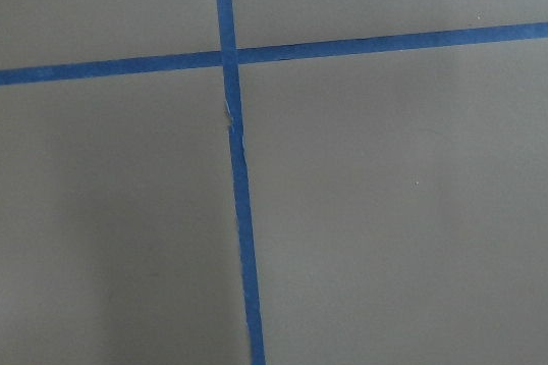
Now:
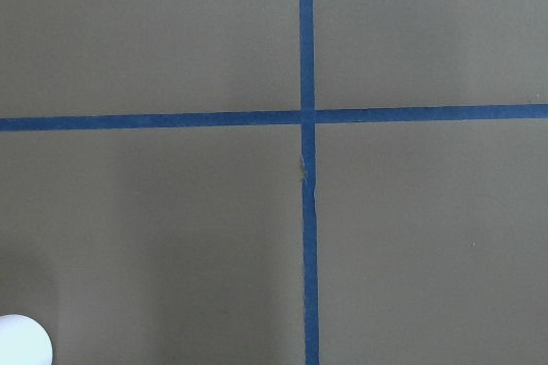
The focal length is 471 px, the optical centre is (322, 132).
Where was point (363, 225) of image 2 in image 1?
[298, 171]
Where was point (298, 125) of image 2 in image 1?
[220, 68]
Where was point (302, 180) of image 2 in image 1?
[228, 128]
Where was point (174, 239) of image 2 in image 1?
[93, 201]
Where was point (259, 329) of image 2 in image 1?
[194, 290]
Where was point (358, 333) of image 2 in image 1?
[300, 285]
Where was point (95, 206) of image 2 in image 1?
[0, 172]
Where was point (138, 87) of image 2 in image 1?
[34, 35]
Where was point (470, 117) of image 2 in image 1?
[406, 47]
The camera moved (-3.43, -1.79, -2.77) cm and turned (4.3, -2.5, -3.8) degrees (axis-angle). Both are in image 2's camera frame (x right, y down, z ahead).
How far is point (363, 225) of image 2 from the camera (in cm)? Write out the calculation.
Match in image 1: (298, 171)
Lens distortion: small
Without the rotation = (298, 171) rotated by (-4.3, 2.5, 3.8) degrees = (315, 206)
Shift in x = 315 - 363 = -48 px
Pixels from centre = 315 - 322 = -7 px
Depth = (focal length × move right - pixels from centre × move ahead) / shift = (471 × (-3.43) - (-7) × (-2.77)) / (-48) = (-1615.53 - 19.39) / (-48) = -1634.92 / (-48) = 34.1 cm
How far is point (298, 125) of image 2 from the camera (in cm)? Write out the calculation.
Match in image 1: (220, 68)
Lens distortion: small
Without the rotation = (220, 68) rotated by (-4.3, 2.5, 3.8) degrees = (245, 98)
Shift in x = 245 - 298 = -53 px
Pixels from centre = 245 - 322 = -77 px
Depth = (focal length × move right - pixels from centre × move ahead) / shift = (471 × (-3.43) - (-77) × (-2.77)) / (-53) = (-1615.53 - 213.29) / (-53) = -1828.82 / (-53) = 34.5 cm
